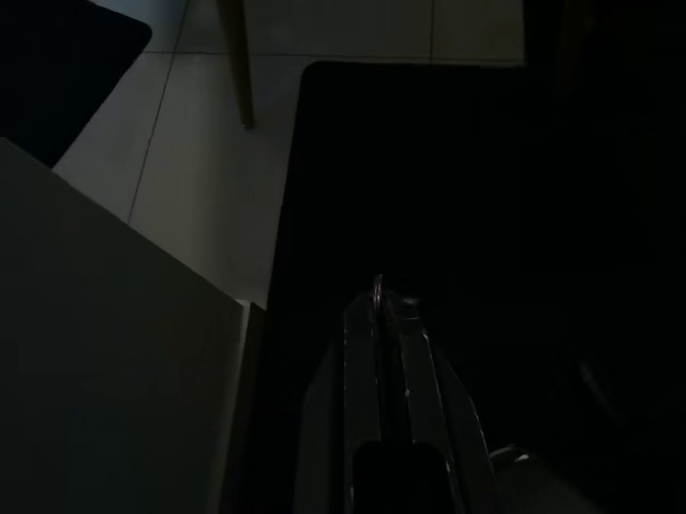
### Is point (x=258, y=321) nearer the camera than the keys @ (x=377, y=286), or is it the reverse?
keys @ (x=377, y=286)

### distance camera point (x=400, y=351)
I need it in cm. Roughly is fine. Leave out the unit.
8

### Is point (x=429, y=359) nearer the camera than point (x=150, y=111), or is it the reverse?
point (x=429, y=359)

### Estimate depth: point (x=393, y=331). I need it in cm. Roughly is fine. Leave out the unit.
9

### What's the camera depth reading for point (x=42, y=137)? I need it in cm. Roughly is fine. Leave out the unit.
90

